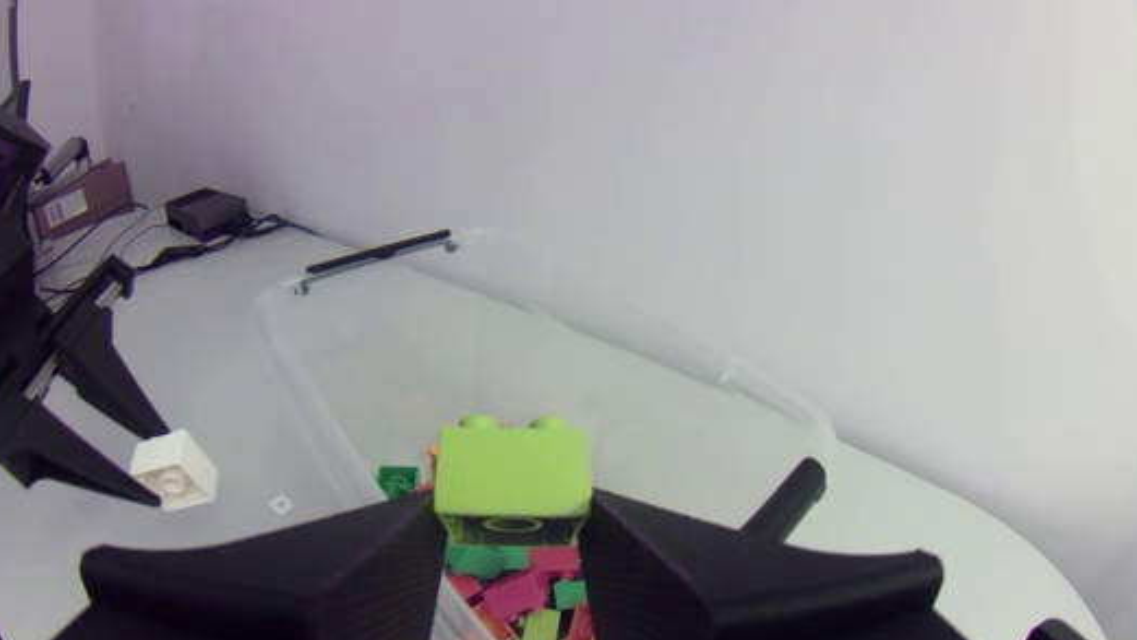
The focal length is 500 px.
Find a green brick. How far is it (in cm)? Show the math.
Location: (511, 475)
Edge pixels: (435, 481), (590, 481)
Size in pixels = 590 − 435 = 155 px
Real size ≈ 3.0 cm
Depth = focal length × real size / size in pixels = 500 × 3.0 / 155 = 9.7 cm
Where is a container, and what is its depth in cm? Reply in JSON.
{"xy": [671, 394], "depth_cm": 28.4}
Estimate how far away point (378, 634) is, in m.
0.058
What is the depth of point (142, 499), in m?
0.169
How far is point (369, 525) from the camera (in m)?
0.071
